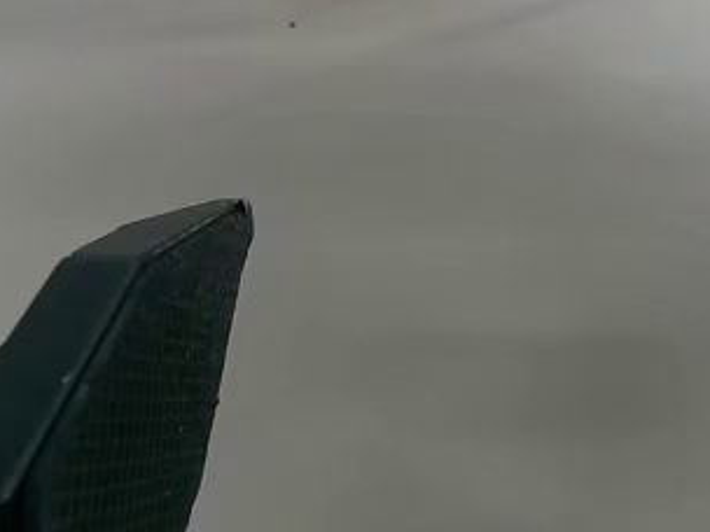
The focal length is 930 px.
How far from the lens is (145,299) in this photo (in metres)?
0.08

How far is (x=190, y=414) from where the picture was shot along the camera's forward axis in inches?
3.48

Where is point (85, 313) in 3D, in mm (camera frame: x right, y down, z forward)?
(-20, 3, 74)

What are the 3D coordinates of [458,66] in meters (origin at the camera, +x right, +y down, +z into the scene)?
(0.030, -0.058, 0.261)

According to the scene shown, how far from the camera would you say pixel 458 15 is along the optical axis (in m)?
0.28

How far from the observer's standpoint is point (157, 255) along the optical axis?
0.08m

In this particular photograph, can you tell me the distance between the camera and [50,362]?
0.228ft

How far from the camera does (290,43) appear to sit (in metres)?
0.26

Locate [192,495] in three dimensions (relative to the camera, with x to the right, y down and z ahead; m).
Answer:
(-0.014, 0.021, 0.090)

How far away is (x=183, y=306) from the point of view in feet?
0.28

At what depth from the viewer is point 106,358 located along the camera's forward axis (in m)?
0.07

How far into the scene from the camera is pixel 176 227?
90 millimetres
